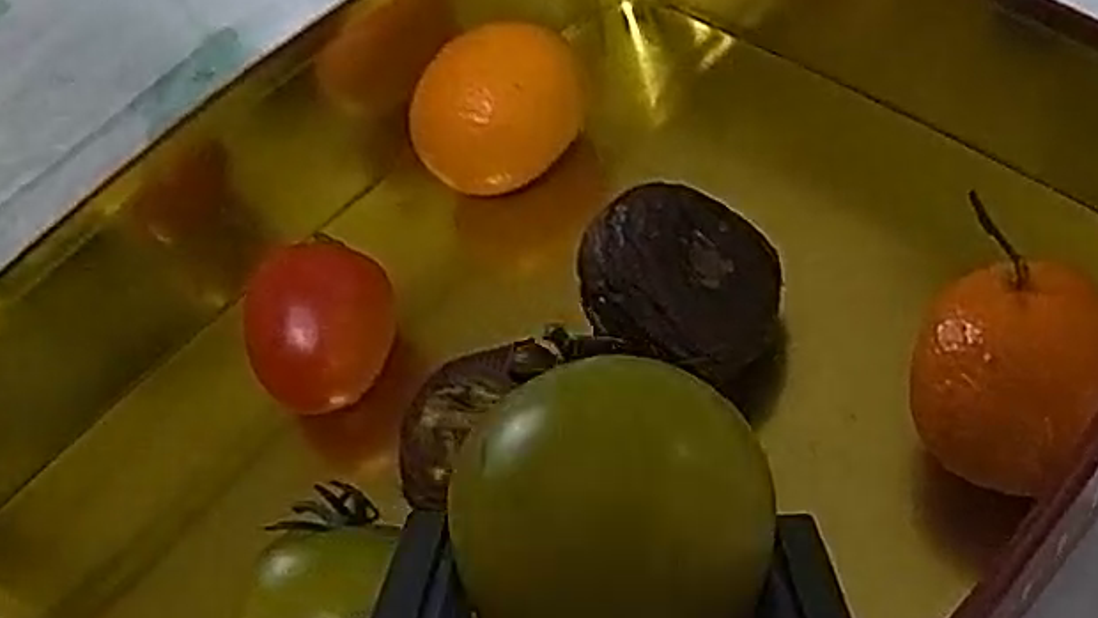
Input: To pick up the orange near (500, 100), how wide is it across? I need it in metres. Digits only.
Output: 0.040
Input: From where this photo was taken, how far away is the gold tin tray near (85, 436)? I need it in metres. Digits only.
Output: 0.226
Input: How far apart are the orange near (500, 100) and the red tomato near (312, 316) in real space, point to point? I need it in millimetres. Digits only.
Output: 61
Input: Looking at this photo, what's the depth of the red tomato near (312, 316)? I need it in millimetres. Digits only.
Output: 204
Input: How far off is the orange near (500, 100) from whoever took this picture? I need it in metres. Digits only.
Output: 0.228
